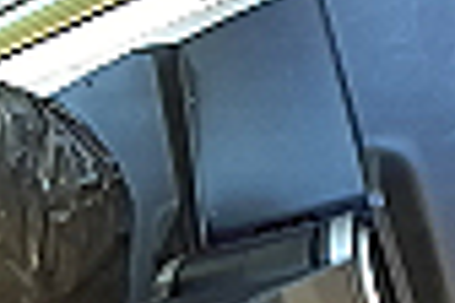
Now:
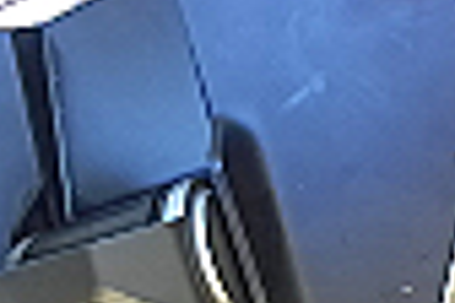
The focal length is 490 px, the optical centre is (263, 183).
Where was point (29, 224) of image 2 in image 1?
[172, 246]
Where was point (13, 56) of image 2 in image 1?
[154, 74]
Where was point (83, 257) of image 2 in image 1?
out of view
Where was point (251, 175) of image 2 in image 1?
[408, 211]
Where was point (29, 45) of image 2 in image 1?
[168, 64]
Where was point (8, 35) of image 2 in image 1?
[150, 51]
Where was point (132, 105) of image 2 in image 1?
[272, 127]
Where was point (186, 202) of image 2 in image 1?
[353, 243]
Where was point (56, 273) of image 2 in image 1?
out of view
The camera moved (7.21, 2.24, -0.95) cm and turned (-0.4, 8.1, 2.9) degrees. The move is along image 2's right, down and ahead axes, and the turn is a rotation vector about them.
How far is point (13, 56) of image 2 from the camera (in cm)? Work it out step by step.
In image 1: (154, 74)
Lens distortion: small
Without the rotation = (154, 74) rotated by (0.4, -8.1, -2.9) degrees = (72, 73)
Parallax in x = 72 - 13 = 59 px
Pixels from centre = 72 - 263 = -191 px
Depth = (focal length × move right - pixels from centre × move ahead) / parallax = (490 × 7.21 - (-191) × (-0.95)) / 59 = (3532.9 - 181.45) / 59 = 3351.45 / 59 = 56.8 cm
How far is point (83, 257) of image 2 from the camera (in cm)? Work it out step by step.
In image 1: out of view, so can't triangulate
Estimated depth ≈ 27.5 cm
